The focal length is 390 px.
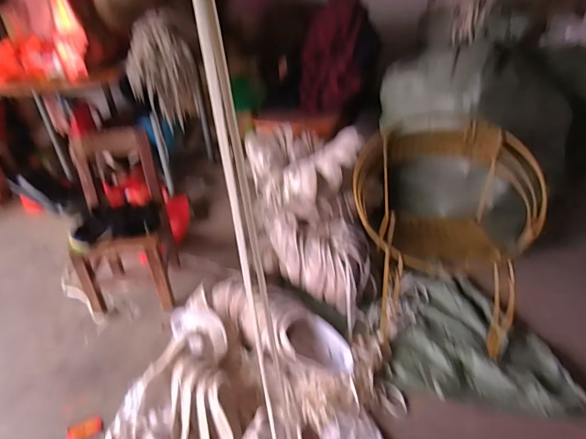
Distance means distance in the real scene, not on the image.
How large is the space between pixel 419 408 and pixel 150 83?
149.4 cm

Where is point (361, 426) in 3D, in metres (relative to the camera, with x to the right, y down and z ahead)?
(0.181, 0.559, 1.066)

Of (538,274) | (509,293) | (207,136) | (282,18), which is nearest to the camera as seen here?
(509,293)

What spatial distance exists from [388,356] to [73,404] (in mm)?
965

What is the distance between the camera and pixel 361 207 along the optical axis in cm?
129.5

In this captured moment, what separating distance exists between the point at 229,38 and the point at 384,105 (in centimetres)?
96.7

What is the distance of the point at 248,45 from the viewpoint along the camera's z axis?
2.18m

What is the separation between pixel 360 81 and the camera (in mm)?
2036

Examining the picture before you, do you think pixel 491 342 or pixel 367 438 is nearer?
pixel 367 438

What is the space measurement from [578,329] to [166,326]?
5.343 ft

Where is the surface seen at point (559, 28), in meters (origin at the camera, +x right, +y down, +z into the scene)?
(1.148, -0.831, 1.780)

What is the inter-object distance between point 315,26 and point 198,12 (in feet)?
2.13

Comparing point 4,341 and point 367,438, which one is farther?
point 4,341

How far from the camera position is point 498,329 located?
4.216 ft

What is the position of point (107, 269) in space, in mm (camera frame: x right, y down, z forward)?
(-781, 211, 1580)

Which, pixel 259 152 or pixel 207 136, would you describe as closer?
pixel 259 152

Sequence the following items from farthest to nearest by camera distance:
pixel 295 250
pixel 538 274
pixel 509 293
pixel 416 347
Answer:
pixel 538 274 → pixel 295 250 → pixel 416 347 → pixel 509 293

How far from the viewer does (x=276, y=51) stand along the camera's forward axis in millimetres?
2144

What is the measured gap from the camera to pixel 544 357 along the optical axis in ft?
4.20

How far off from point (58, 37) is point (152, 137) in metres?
0.53

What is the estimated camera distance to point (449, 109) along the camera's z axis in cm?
156.9

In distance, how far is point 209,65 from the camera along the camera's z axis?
2.23 metres

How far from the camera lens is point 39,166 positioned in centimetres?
229.9
